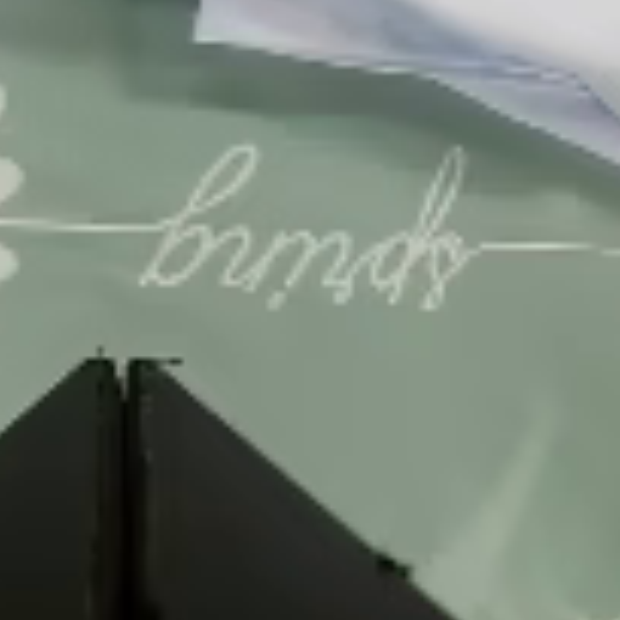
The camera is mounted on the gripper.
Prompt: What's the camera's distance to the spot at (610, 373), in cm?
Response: 44 cm

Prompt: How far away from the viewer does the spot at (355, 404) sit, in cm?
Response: 40 cm

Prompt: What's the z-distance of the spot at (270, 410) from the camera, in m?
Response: 0.38 m

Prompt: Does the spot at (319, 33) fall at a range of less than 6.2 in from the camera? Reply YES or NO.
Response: NO

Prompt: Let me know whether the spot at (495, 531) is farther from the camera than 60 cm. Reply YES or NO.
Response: NO

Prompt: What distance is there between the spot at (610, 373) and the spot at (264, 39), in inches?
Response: 6 in

